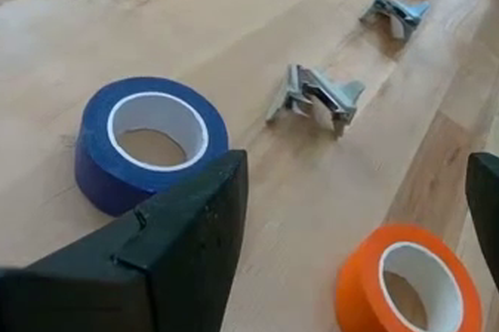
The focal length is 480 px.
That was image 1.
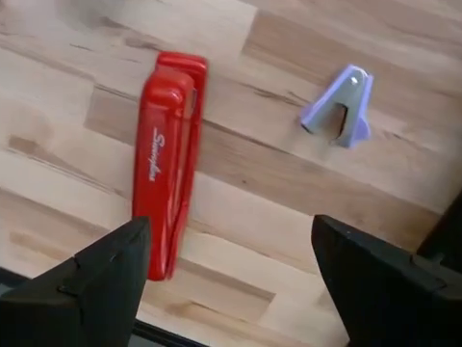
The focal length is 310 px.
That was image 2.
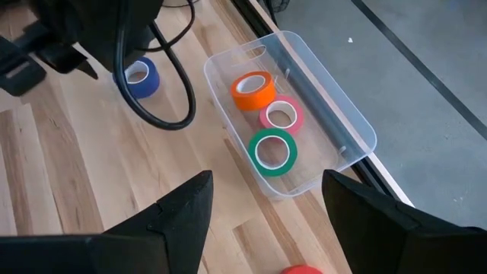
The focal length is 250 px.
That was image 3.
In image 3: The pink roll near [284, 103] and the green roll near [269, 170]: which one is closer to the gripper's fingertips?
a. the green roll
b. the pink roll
a. the green roll

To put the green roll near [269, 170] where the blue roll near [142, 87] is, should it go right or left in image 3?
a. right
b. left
b. left

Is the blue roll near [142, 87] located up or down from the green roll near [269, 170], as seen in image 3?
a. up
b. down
a. up

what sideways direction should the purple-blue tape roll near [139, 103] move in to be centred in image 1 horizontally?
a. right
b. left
a. right

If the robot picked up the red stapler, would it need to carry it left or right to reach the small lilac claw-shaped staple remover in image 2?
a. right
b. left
a. right

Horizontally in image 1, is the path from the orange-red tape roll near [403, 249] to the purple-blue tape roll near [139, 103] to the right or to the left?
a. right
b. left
b. left

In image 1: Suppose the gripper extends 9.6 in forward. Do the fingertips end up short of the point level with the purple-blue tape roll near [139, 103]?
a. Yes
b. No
b. No

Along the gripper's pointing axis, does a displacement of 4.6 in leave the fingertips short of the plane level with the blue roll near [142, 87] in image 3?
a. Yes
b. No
a. Yes

